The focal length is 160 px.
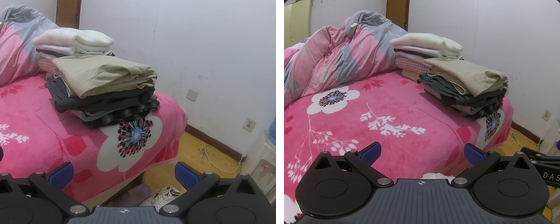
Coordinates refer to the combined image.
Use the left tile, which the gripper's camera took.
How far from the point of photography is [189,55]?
1140 millimetres

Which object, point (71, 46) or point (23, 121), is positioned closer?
point (23, 121)

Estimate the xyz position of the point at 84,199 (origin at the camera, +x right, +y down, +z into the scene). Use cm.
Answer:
(-14.1, 23.2, 36.6)

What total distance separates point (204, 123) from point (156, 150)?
85.9 centimetres

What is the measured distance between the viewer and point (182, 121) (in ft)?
1.96

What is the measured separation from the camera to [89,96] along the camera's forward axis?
31.3 cm

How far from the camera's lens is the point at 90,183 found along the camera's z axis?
35.6 cm

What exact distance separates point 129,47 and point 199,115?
893mm

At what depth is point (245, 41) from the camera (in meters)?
0.84

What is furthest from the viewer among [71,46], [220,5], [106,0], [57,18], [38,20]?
[57,18]

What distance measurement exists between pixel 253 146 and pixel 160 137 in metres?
0.95

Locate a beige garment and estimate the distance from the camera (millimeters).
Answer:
(104,73), 310 millimeters

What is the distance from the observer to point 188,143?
1.19 m

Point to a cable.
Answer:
(221, 158)

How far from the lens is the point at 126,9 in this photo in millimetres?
1313

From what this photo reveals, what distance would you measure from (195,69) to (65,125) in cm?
107.5

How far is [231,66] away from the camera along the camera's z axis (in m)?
0.96

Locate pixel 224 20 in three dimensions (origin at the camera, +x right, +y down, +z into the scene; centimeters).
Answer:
(62.1, -65.5, 87.5)

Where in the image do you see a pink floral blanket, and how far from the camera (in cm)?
(19, 115), 34.4 cm

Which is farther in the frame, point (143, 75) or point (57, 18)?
point (57, 18)
